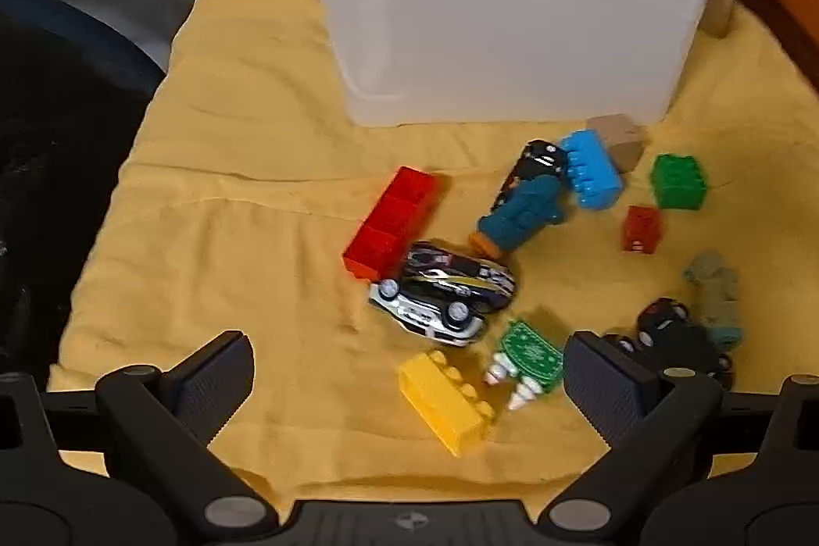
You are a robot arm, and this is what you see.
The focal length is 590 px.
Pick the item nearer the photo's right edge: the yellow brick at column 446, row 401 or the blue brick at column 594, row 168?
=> The blue brick.
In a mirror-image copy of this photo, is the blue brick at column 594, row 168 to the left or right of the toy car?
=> Left.
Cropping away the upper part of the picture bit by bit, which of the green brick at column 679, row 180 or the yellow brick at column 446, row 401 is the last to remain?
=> The yellow brick.
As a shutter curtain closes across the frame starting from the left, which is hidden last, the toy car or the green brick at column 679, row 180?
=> The green brick.
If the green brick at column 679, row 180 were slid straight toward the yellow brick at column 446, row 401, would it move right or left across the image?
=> Left.
